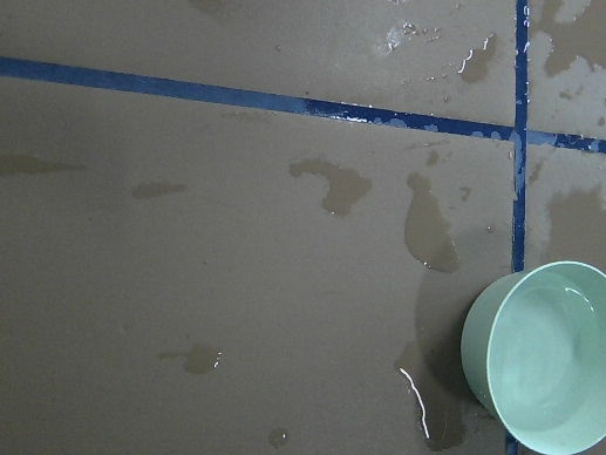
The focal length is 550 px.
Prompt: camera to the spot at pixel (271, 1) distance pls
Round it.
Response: About 33 cm.

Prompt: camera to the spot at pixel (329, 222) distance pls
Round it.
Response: About 34 cm.

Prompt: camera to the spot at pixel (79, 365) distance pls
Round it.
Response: About 29 cm.

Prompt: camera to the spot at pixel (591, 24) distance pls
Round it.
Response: About 40 cm.

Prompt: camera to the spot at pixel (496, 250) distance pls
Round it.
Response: About 37 cm.

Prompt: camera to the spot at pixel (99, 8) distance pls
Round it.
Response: About 30 cm.

